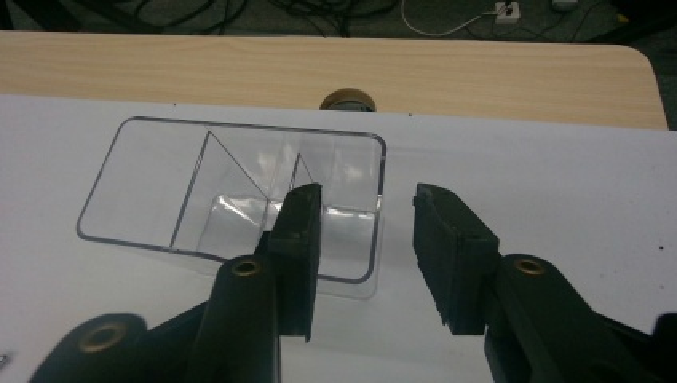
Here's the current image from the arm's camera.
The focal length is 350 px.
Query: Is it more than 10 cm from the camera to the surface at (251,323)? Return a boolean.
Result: False
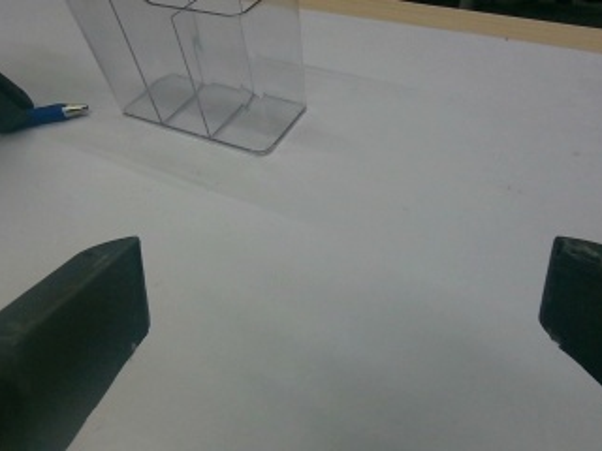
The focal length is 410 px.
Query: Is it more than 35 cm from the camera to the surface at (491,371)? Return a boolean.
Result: False
